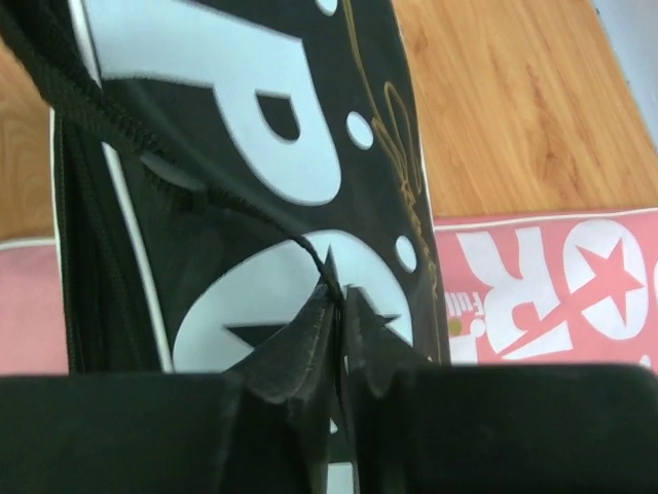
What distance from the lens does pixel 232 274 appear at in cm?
14.2

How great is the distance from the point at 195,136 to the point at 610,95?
47.0cm

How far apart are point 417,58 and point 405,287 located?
9.14 inches

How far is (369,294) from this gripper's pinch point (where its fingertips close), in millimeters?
39

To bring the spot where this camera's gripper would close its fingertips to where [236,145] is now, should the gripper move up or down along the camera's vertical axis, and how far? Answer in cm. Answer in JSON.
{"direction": "up", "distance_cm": 5.1}

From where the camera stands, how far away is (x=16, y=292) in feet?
0.700

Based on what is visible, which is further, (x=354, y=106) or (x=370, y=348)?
(x=354, y=106)

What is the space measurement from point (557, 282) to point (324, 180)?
254mm

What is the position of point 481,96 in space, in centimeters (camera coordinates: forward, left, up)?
(37.8, -13.3, 13.1)

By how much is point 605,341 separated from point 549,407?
0.380 m

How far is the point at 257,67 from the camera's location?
166 millimetres

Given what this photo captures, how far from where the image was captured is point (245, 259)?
144 mm

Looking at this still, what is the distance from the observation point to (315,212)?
172 mm

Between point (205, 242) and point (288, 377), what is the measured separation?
0.234 ft

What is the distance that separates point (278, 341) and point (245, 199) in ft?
0.206

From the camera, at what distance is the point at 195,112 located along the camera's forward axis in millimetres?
139

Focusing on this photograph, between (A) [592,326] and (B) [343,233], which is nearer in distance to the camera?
(B) [343,233]

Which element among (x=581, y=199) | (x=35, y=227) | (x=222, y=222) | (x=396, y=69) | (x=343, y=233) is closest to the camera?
(x=222, y=222)

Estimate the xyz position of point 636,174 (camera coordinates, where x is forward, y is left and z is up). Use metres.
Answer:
(0.442, -0.319, 0.075)

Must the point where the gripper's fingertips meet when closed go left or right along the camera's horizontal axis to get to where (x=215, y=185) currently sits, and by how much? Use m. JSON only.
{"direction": "left", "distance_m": 0.034}

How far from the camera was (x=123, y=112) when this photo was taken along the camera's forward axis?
118 mm

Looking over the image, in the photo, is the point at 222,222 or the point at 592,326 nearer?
the point at 222,222

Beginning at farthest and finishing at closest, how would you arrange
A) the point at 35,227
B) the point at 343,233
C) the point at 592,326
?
the point at 592,326
the point at 35,227
the point at 343,233

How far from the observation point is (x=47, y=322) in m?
0.215

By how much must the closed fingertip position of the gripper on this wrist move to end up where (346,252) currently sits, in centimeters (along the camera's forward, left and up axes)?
(3.1, -0.8, 1.5)

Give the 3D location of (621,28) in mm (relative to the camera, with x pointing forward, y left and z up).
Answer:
(463, -318, 238)

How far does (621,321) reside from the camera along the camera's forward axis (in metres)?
0.354
